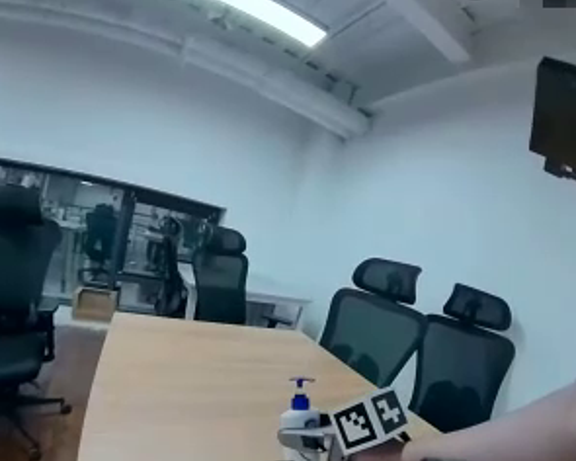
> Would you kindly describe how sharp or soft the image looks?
The image looks rather soft and slightly blurry, with little fine detail.
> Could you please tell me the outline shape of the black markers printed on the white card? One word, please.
Square
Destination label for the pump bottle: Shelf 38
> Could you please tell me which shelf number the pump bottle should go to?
The pump bottle should go to shelf 38.
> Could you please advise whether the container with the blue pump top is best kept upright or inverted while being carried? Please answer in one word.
Upright
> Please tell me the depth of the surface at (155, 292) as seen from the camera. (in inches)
roughly 100 inches
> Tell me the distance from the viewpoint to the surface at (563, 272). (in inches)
roughly 32 inches
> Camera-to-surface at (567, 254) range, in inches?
roughly 32 inches
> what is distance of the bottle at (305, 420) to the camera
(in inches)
roughly 14 inches
